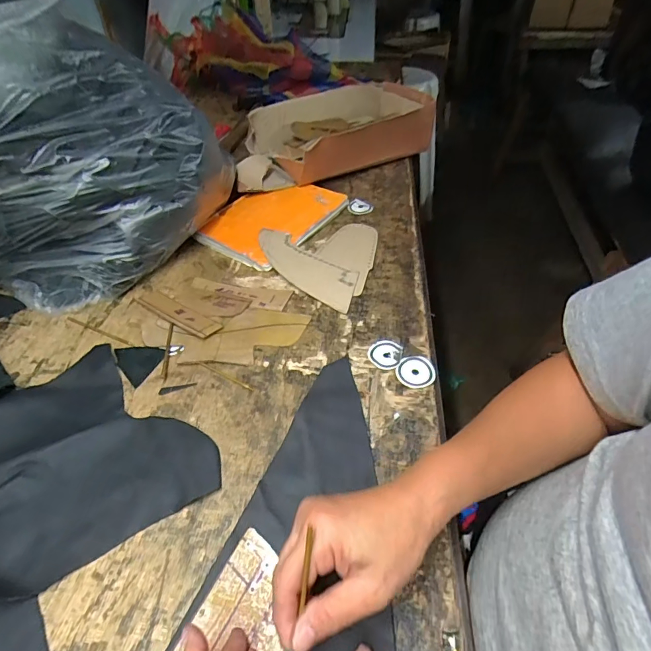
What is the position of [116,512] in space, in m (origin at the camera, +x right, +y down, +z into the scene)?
(-0.166, 0.149, 0.331)

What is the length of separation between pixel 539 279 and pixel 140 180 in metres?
1.676

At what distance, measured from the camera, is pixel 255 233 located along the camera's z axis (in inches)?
22.99

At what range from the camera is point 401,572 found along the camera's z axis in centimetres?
23.6

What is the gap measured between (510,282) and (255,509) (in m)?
1.668

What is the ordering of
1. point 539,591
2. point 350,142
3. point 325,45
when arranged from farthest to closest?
1. point 325,45
2. point 350,142
3. point 539,591

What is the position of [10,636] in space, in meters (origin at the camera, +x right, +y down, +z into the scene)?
(-0.212, 0.210, 0.280)

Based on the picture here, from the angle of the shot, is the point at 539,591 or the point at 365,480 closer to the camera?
the point at 539,591

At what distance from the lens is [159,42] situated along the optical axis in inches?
35.87

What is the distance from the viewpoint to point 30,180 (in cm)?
41.9

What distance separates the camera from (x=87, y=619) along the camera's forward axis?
28.7 cm

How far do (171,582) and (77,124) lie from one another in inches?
17.30

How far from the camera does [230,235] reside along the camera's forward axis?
57.4cm

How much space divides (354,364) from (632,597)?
27.7cm

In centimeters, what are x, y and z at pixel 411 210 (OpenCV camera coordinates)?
(13.1, -17.5, 63.1)

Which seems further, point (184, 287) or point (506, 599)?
point (184, 287)

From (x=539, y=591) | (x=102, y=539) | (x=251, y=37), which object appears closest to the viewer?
(x=539, y=591)

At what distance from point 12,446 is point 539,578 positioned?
0.422 metres

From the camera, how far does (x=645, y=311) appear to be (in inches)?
10.16

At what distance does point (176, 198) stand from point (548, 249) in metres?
1.663

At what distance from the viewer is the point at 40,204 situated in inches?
17.07

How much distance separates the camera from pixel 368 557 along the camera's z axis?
0.234m

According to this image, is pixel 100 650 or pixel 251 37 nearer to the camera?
pixel 100 650
